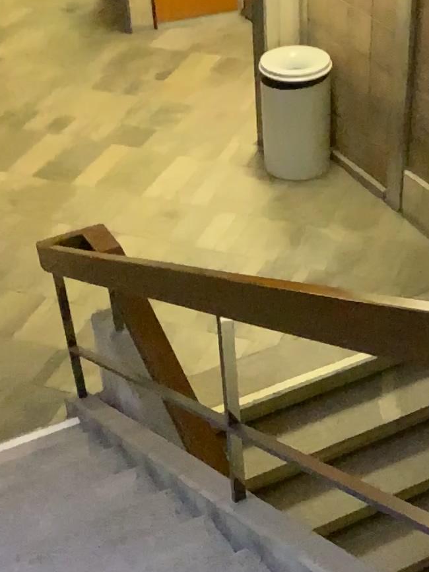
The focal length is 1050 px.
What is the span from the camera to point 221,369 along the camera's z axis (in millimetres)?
2889

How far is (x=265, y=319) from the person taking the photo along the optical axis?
2403mm

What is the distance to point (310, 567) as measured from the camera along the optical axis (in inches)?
104

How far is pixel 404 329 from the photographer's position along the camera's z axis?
73.7 inches

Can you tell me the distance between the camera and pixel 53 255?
388 centimetres

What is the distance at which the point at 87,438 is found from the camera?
4647 millimetres

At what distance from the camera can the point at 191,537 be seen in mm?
3258
